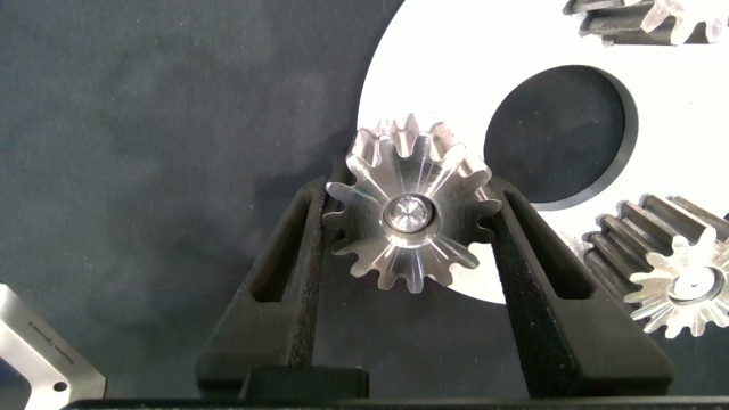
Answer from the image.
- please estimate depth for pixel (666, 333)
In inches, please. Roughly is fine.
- approx. 5 inches
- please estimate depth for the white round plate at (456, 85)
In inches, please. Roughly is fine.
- approx. 5 inches
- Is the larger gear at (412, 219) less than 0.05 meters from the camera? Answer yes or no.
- no
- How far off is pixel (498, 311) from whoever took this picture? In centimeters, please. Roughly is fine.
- approx. 17 centimeters
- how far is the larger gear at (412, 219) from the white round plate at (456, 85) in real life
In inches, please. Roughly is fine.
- approx. 2 inches
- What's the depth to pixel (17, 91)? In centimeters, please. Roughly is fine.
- approx. 14 centimeters
